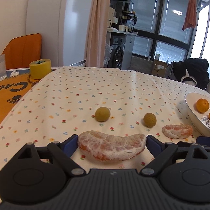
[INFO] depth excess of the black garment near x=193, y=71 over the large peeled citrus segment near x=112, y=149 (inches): 31.3
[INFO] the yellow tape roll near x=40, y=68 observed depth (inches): 13.3
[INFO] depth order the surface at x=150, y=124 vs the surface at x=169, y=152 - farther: surface at x=150, y=124
